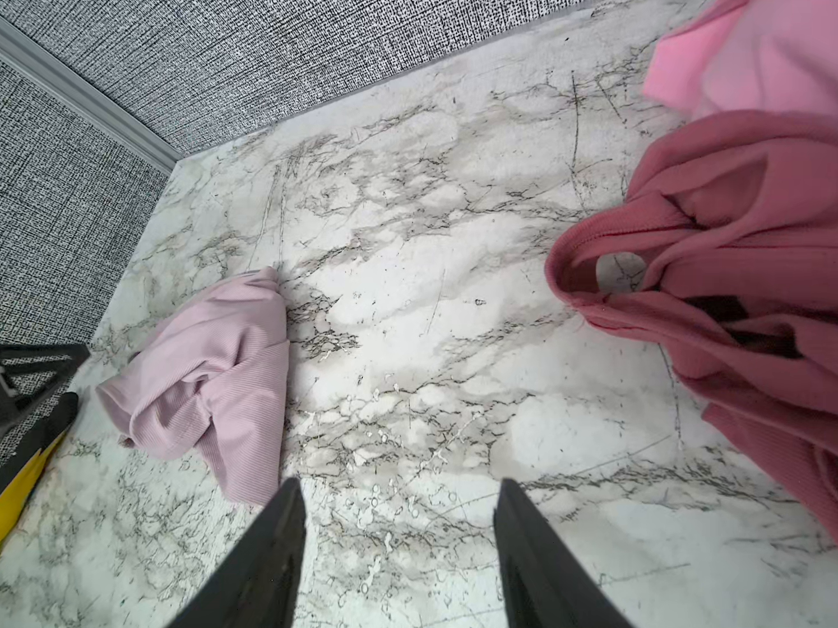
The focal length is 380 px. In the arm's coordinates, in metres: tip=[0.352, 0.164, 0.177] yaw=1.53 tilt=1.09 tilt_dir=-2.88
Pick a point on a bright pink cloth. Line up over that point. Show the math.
Bright pink cloth: at (826, 39)
Where the gripper would land: (540, 516)
Offset right in the image ≈ 0.165 m
Offset up in the image ≈ 0.153 m
Image right, in the arm's axes = (cos(yaw), sin(yaw)) = (cos(1.53), sin(1.53)) = (0.041, 0.999)
Image up, in the arm's axes = (-sin(yaw), cos(yaw)) = (-0.999, 0.041)
Move = offset right × image right + offset up × image up = 0.165 × (0.041, 0.999) + 0.153 × (-0.999, 0.041) = (-0.146, 0.171) m
New position = tip + move = (0.352, 0.164) + (-0.146, 0.171) = (0.206, 0.335) m
Distance to move = √((-0.146)² + 0.171²) = 0.225 m
Lined up already (within 0.02 m)? 0.225 ≥ 0.02, so no
